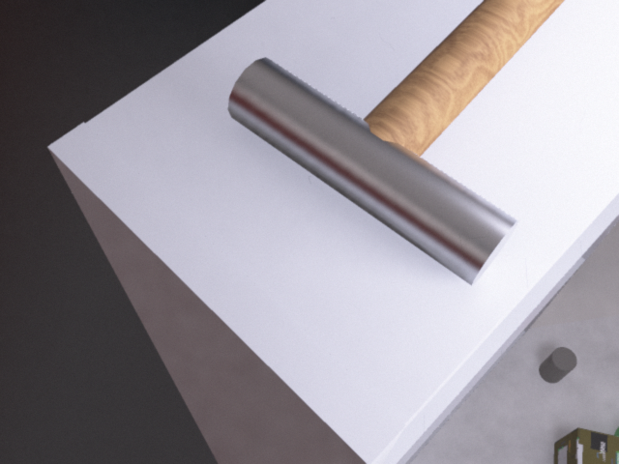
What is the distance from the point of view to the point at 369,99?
0.276 metres

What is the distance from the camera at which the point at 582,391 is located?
909 millimetres

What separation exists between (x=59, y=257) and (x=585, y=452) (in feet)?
4.636

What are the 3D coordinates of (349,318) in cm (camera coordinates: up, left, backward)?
(-2.9, -1.4, -22.9)

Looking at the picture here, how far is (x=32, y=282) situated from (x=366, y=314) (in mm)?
1691

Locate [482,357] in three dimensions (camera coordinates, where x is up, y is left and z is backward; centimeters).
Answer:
(-8.4, -11.6, -45.3)

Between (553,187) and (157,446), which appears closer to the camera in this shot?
(553,187)

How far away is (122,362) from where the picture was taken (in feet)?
5.410

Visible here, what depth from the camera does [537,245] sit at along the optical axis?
0.801 feet

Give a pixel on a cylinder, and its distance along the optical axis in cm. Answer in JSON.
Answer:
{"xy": [557, 364], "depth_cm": 86.8}

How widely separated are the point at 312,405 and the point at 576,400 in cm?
79.3

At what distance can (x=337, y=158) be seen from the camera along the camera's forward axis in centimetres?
23.4

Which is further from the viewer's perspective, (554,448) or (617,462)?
(554,448)

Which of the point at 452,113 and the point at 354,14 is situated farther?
the point at 354,14

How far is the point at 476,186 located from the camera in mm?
256

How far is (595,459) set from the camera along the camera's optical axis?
78.3 cm

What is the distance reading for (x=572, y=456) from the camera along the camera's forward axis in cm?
80.1

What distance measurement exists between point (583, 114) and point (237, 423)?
252 mm
